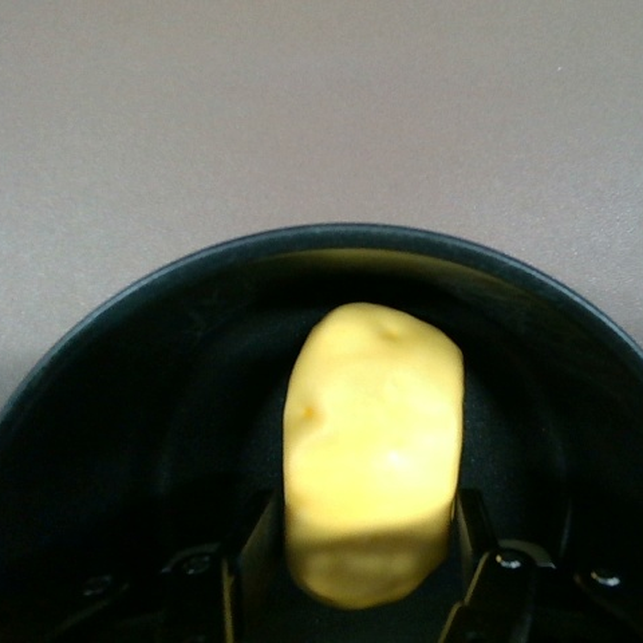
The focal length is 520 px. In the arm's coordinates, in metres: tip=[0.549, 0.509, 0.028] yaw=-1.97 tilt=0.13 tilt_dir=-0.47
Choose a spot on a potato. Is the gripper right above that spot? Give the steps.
Potato: pixel (371, 444)
Where the gripper would land: (366, 512)
Error right in the picture: about 0.002 m
Error up in the picture: about 0.028 m
Picture right, in the arm's axes = (cos(yaw), sin(yaw)) = (cos(-1.97), sin(-1.97)) = (-0.389, -0.921)
Picture up, in the arm's axes = (-sin(yaw), cos(yaw)) = (0.921, -0.389)
Move = error right * picture right + error up * picture up = 0.002 * (-0.389, -0.921) + 0.028 * (0.921, -0.389) = (0.025, -0.013) m
New position = tip + move = (0.549, 0.509) + (0.025, -0.013) = (0.574, 0.496) m
Distance to move = sqrt(0.025^2 + (-0.013)^2) = 0.028 m
Lined up (within 0.02 m)? 0.028 >= 0.02, so no
